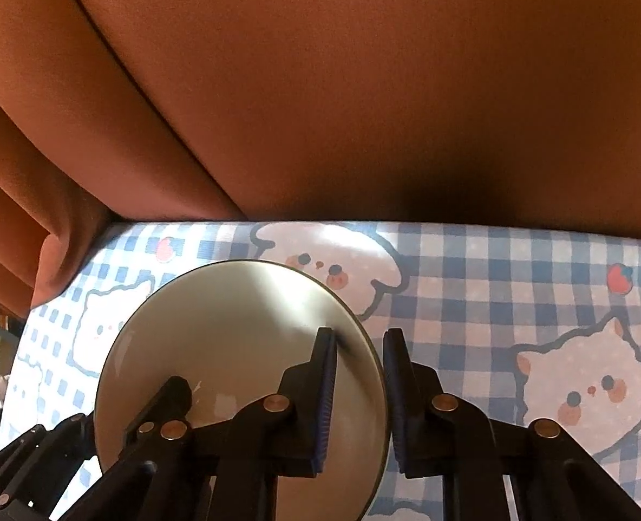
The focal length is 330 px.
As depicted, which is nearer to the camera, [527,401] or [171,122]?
[527,401]

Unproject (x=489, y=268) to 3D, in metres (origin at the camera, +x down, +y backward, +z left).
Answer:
(0.006, -0.187, -0.104)

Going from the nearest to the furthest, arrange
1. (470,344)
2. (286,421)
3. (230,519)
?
(230,519), (286,421), (470,344)

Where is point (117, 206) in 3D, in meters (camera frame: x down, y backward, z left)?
(-0.045, -0.251, 0.179)

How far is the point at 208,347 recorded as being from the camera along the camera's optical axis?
5.81 inches

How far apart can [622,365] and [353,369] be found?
170 millimetres

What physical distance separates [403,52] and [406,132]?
46 millimetres

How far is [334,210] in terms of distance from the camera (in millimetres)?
227

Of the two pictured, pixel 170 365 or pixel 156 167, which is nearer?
pixel 170 365

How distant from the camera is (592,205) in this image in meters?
0.163

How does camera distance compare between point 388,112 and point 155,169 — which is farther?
point 155,169

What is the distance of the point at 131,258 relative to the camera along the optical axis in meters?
0.262

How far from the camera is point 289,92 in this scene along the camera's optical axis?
0.469 feet

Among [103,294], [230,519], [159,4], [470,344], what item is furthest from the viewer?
[103,294]

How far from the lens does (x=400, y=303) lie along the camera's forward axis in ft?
0.624

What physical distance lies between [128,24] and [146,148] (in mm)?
83

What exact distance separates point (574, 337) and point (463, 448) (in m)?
0.149

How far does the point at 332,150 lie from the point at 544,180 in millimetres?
126

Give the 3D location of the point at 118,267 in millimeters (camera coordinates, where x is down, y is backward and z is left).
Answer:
(7, -261, 183)

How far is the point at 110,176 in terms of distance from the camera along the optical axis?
0.661ft

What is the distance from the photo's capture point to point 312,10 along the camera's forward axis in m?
0.103

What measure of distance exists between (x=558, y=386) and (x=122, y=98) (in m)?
0.287

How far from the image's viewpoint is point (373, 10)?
0.327 ft
